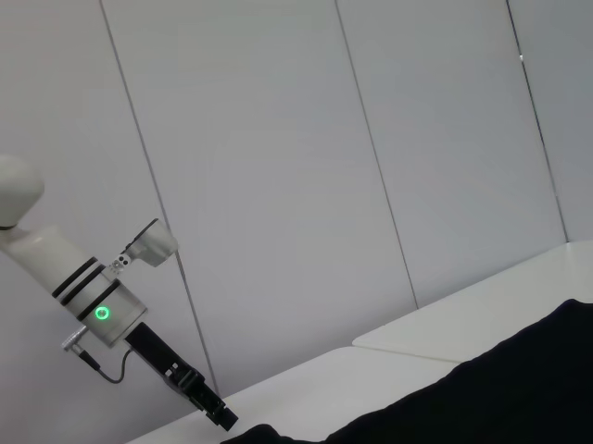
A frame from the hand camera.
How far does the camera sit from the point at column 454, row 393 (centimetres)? 57.3
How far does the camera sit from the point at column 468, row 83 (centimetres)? 109.9
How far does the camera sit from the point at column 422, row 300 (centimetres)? 102.8
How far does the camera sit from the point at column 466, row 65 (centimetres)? 110.0
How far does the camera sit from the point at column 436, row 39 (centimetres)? 107.7
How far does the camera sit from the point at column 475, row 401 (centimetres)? 54.2
